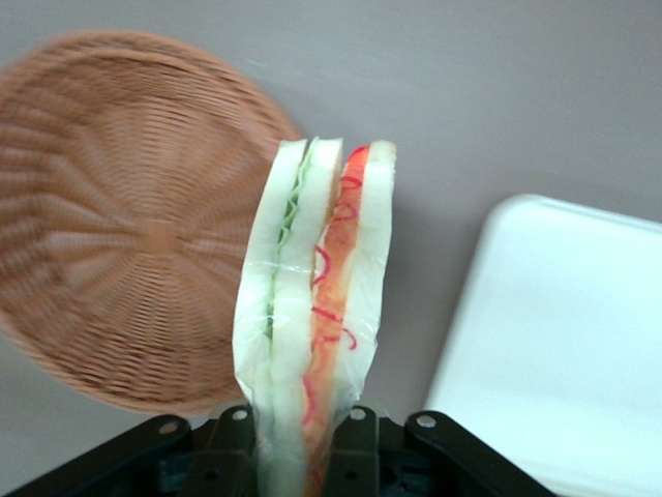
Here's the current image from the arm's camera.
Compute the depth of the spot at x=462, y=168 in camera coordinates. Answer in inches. 12.6 inches
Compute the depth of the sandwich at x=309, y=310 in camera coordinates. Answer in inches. 5.0 inches
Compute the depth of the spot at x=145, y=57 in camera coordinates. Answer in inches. 10.1 inches
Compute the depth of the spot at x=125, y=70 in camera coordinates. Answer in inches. 10.9 inches
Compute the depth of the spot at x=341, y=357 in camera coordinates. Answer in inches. 4.8 inches
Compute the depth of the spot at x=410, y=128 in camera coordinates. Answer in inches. 12.3 inches
